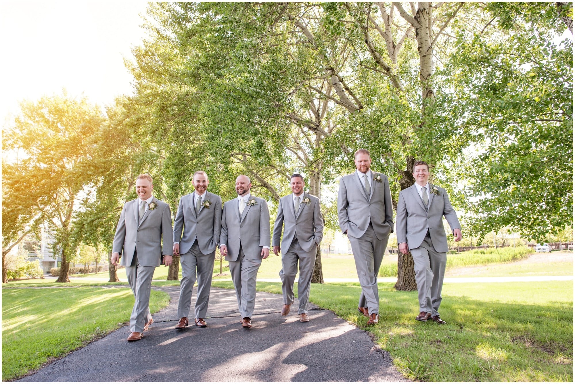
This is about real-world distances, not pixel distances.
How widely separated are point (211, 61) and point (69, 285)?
21.1m

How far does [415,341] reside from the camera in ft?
14.2

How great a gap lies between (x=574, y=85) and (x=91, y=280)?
40131 mm

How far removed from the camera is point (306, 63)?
10945mm

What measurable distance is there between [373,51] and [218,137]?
5874mm

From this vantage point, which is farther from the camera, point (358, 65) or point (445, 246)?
point (358, 65)

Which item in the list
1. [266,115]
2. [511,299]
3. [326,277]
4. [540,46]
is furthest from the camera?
[326,277]

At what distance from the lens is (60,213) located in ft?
90.5

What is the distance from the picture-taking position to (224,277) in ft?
119

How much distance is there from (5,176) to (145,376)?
84.7 ft

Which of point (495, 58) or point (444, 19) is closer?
point (495, 58)

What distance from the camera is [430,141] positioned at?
793 centimetres

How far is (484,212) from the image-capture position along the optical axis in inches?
286

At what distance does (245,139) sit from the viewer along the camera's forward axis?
11109 mm

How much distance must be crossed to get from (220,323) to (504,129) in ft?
21.3

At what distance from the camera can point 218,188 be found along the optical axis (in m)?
15.3

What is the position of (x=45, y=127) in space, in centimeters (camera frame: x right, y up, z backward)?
(-1692, 450, -2508)

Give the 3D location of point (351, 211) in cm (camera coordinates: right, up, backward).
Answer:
(107, -33, -600)

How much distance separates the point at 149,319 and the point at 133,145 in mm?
20552

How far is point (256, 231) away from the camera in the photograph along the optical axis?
20.6 ft

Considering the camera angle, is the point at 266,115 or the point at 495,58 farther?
the point at 266,115

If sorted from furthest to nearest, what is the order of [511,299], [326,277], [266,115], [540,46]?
[326,277] → [266,115] → [511,299] → [540,46]

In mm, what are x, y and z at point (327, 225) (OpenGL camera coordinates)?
(2676, -2263, -23953)
